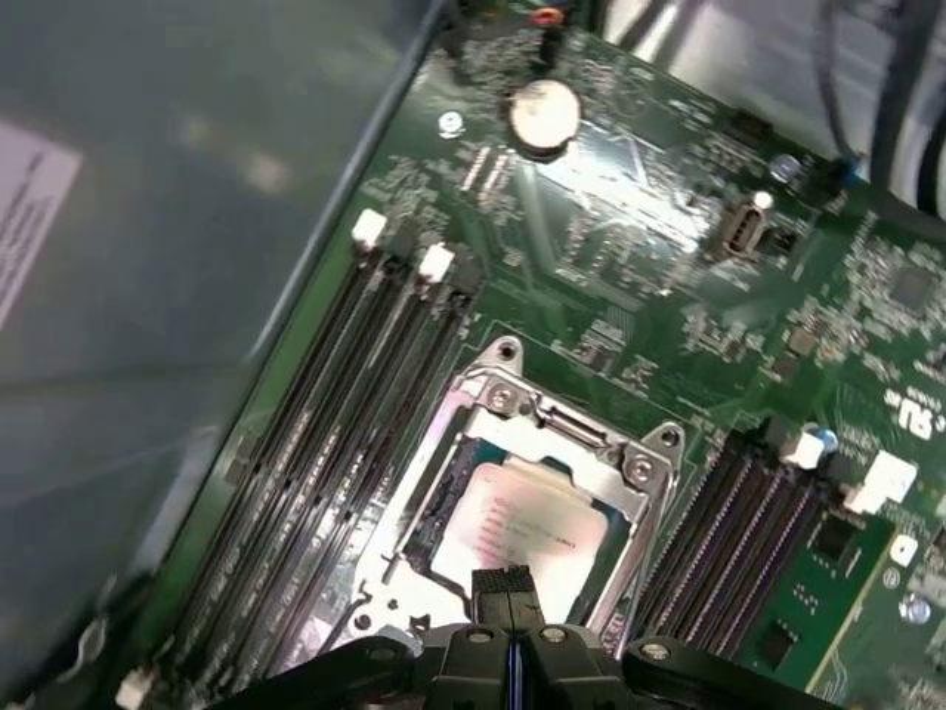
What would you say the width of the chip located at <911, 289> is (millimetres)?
12 mm
